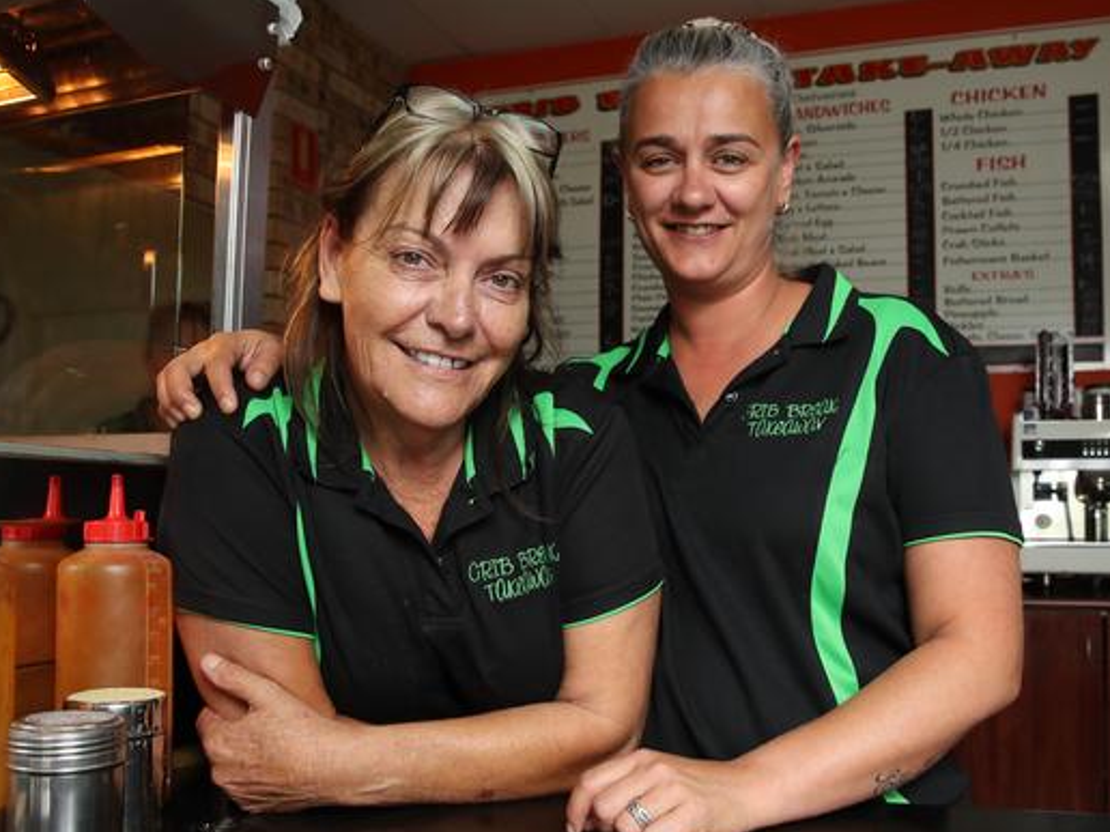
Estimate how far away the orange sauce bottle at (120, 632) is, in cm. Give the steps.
Opposite edges: (114, 473), (163, 792)
True size ≈ 28.5 cm
Size in pixels = √((163 − 114)² + (792 − 473)²) = 323 px
Focal length ≈ 1170 px
Distance from the camera = focal length × true size ÷ size in pixels = 1170 × 28.5 ÷ 323 = 103.2 cm
